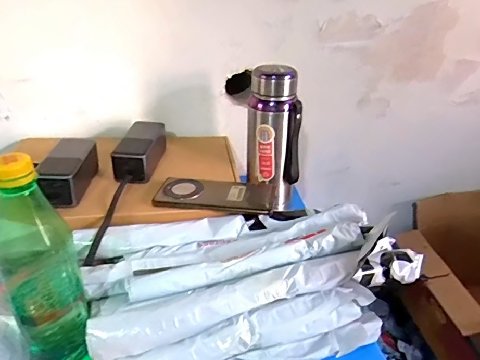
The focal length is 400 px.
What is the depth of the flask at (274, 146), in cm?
63.3
